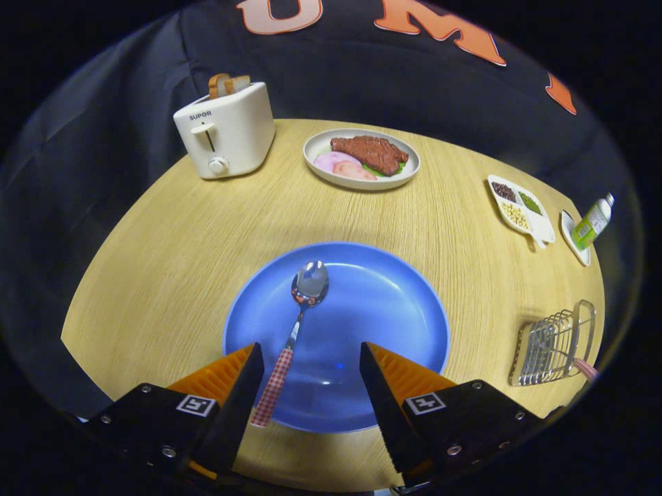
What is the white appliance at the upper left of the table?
It is a toaster.
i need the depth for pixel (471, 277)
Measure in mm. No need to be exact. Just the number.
243
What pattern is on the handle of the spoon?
The spoon's handle has a red and white checked pattern.
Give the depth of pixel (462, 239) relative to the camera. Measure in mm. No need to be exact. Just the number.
281
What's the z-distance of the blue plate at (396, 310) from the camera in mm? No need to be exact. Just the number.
211
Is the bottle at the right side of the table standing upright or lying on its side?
Standing upright
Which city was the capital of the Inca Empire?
Cusco
